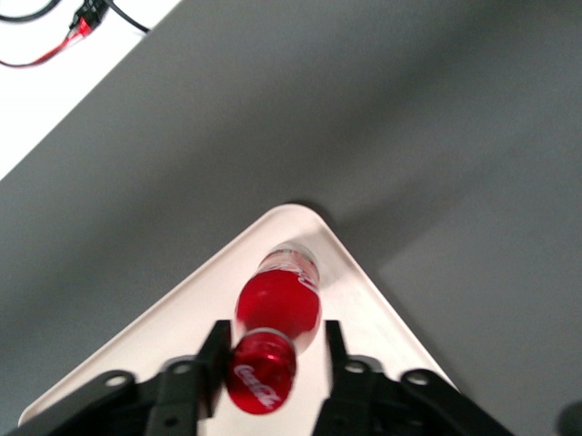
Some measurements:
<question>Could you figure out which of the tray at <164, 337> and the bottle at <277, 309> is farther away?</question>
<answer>the tray</answer>
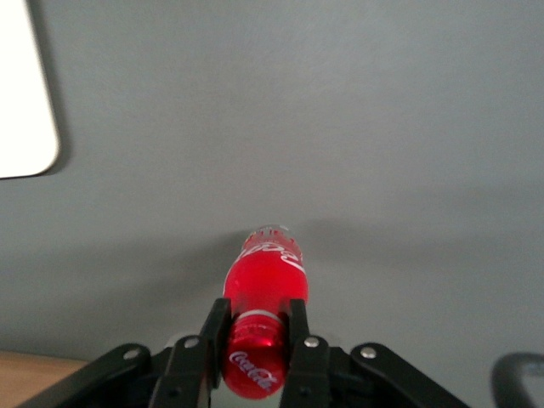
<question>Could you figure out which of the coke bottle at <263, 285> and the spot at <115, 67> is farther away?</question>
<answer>the spot at <115, 67></answer>
